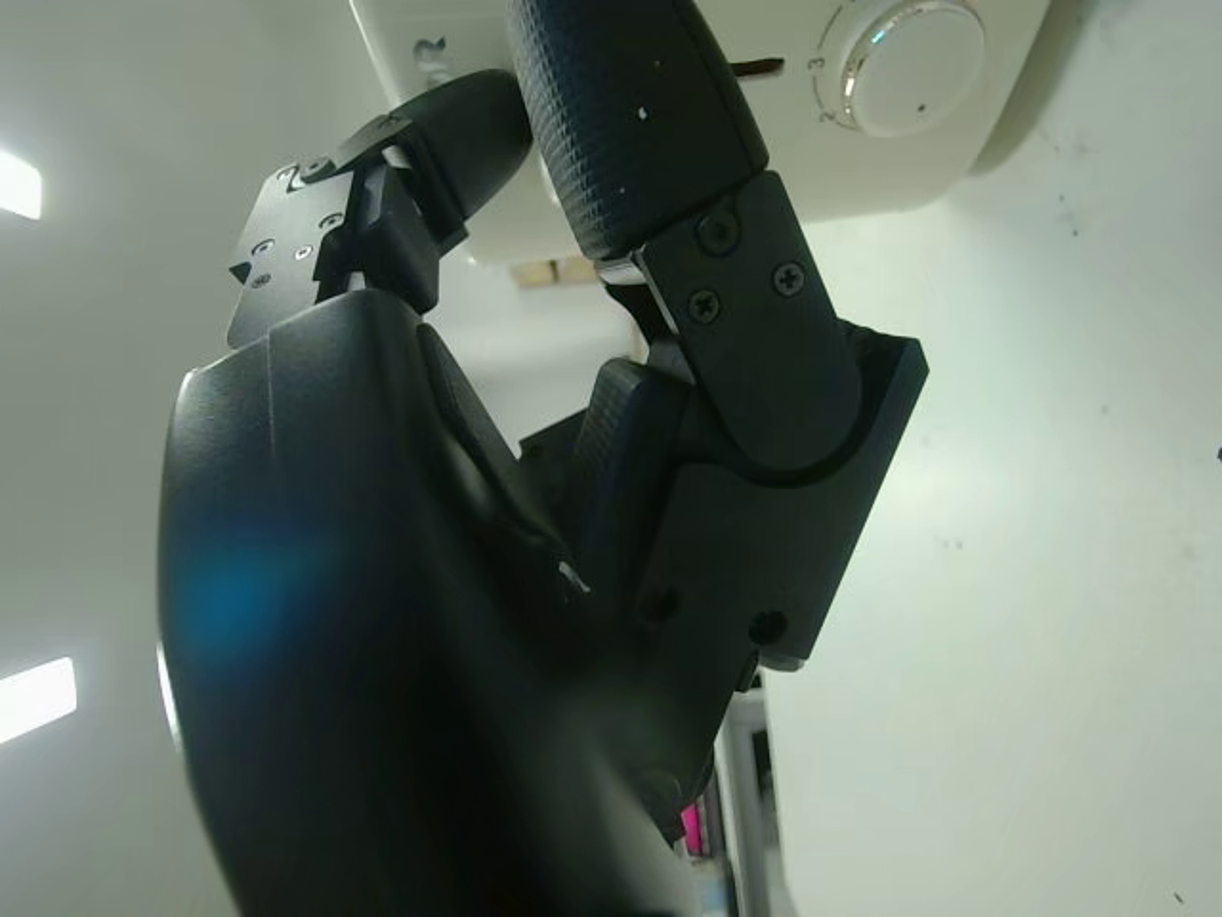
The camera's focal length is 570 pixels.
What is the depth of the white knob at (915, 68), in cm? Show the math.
Actual size ≈ 3.4 cm
Edges: (844, 68), (982, 68)
Apparent size = 982 − 844 = 138 px
Distance = focal length × actual size / apparent size = 570 × 3.4 / 138 = 14.0 cm
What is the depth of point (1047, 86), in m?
0.155
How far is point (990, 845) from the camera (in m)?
0.229
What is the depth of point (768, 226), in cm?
6.9
